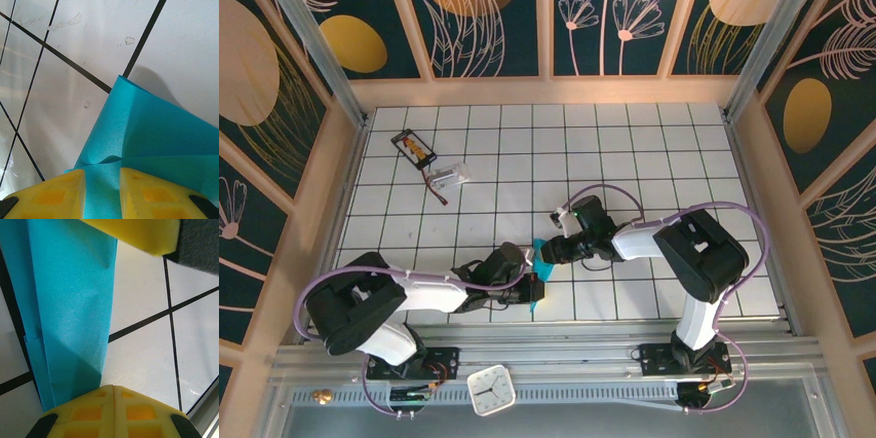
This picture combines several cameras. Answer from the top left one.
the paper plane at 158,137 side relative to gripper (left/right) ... Right
